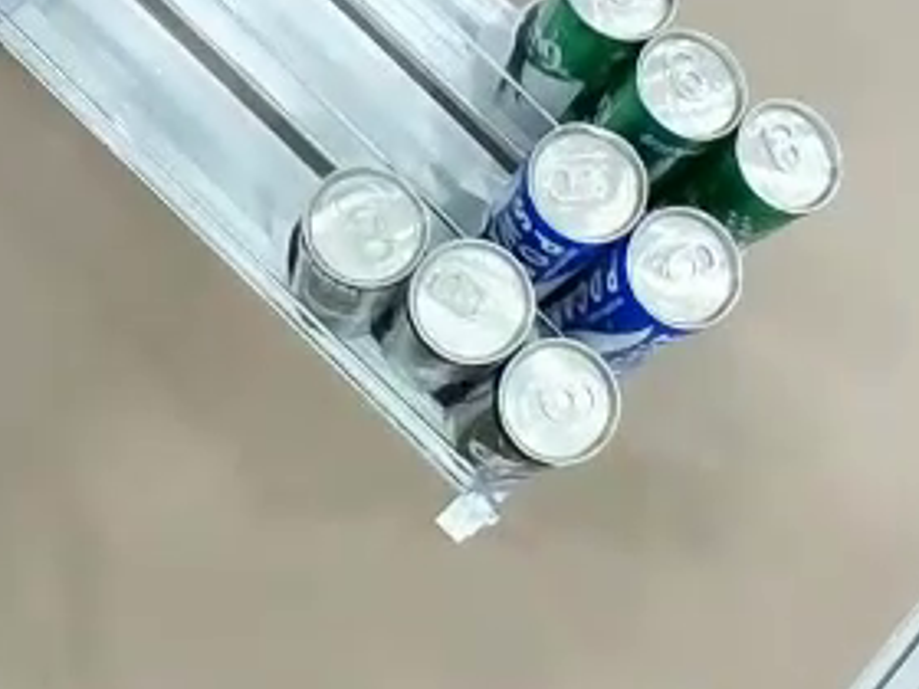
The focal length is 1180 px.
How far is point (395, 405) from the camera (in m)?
0.581
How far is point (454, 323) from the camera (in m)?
0.475
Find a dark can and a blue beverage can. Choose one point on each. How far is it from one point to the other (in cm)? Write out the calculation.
Dark can: at (772, 175), depth ≈ 48.0 cm
Blue beverage can: at (576, 198), depth ≈ 46.9 cm
Offset in the image plane ≈ 9.2 cm
Depth offset = 48.0 - 46.9 = 1.1 cm
Straight-line distance = sqrt(offset in the image plane^2 + depth offset^2) = sqrt(9.2^2 + 1.1^2) = 9.3 cm
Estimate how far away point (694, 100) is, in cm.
48.2
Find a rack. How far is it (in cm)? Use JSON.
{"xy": [270, 18], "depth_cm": 61.3}
